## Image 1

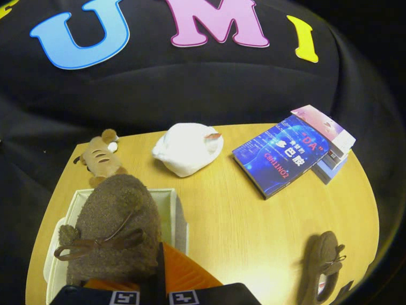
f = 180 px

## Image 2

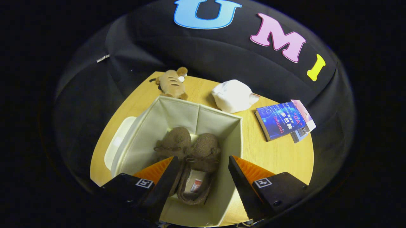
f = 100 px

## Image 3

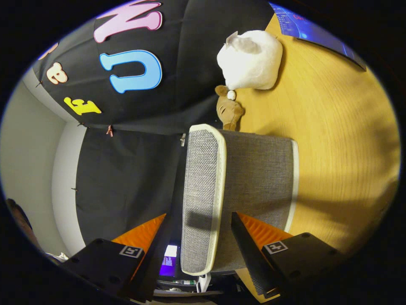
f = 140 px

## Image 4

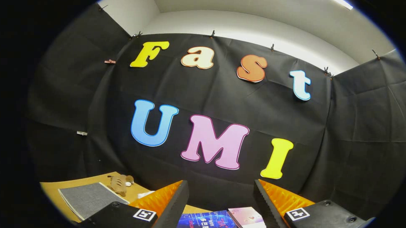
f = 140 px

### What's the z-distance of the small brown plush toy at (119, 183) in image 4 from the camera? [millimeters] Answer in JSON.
{"result_mm": 603}

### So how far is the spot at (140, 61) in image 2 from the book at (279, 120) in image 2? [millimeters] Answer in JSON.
{"result_mm": 901}

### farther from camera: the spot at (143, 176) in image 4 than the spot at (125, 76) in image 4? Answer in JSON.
{"result": false}

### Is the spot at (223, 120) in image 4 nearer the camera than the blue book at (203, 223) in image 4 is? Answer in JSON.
{"result": false}

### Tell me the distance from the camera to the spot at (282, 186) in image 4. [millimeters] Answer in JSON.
{"result_mm": 677}

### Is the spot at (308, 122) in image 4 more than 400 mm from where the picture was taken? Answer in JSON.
{"result": true}

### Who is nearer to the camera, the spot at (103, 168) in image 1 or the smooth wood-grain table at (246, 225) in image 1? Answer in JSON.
{"result": "smooth wood-grain table at (246, 225) in image 1"}

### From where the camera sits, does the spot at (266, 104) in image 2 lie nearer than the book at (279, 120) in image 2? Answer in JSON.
{"result": false}

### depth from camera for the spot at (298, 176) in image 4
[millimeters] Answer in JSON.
{"result_mm": 674}

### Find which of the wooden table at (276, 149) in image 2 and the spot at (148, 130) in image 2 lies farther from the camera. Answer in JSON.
{"result": "wooden table at (276, 149) in image 2"}

